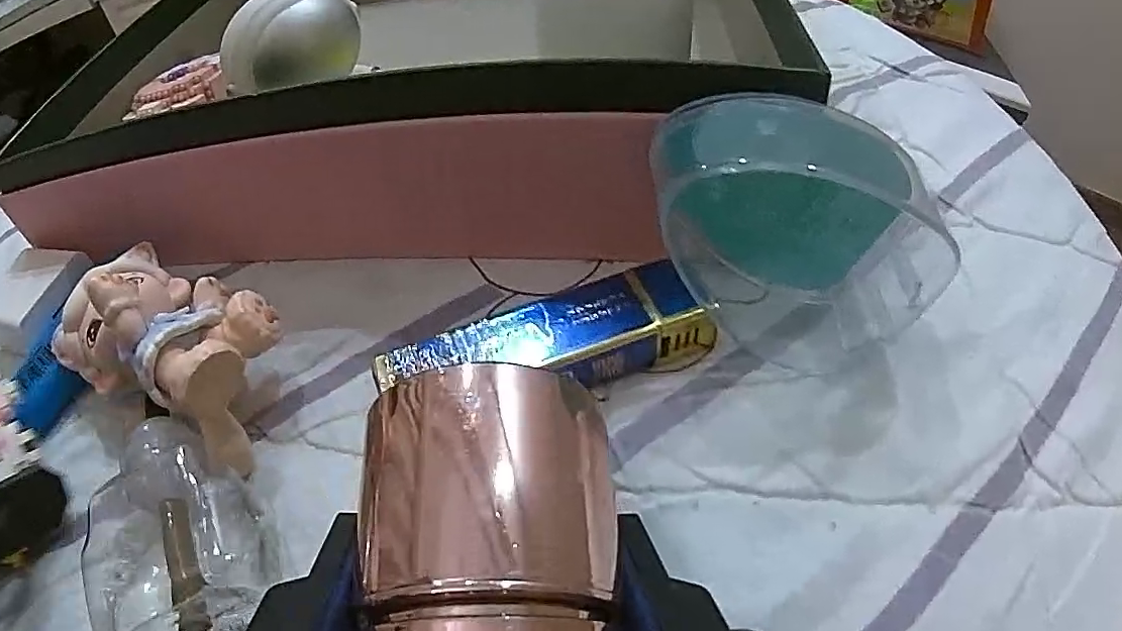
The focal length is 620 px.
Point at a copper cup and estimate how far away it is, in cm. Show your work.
Pixel: (487, 493)
Opposite edges: (359, 525), (616, 523)
Size in pixels = √((616 − 359)² + (525 − 523)²) = 257 px
Real size ≈ 4.2 cm
Depth = focal length × real size ÷ size in pixels = 620 × 4.2 ÷ 257 = 10.1 cm
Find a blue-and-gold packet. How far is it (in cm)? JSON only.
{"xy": [638, 319], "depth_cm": 13.8}
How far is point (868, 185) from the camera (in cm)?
10.0
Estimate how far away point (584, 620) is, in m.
0.088
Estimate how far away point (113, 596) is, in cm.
12.8
